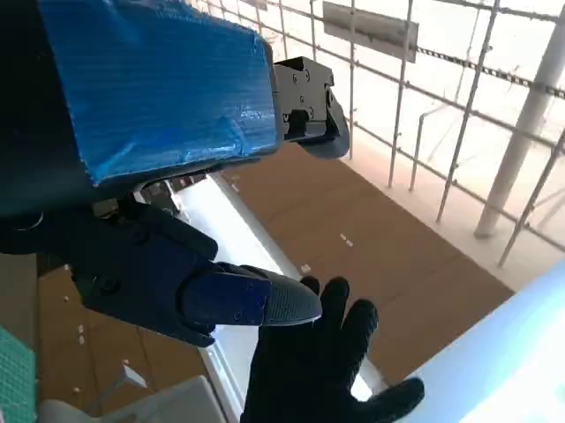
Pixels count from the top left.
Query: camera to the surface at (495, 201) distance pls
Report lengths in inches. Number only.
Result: 93.3
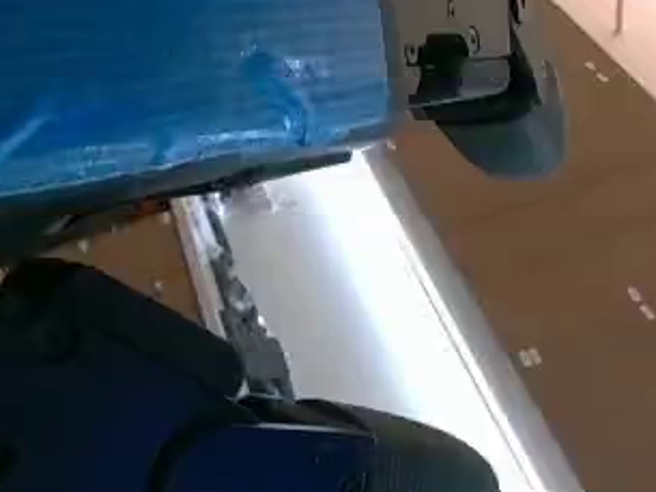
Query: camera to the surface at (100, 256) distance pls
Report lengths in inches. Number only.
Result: 99.3
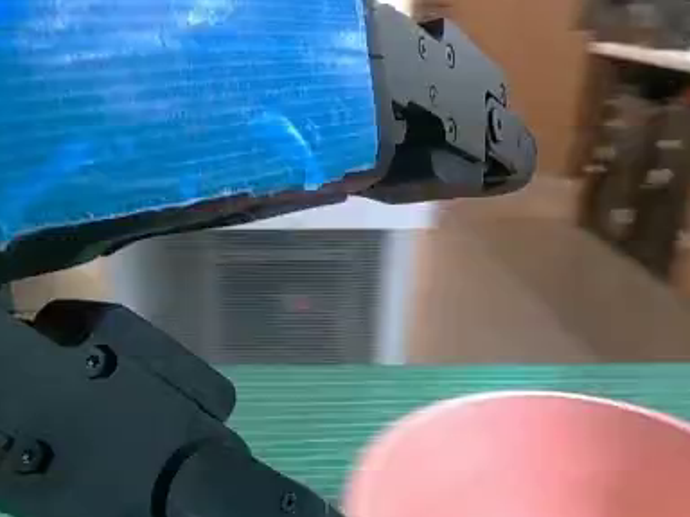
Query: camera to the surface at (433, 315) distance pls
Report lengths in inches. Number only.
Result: 87.5
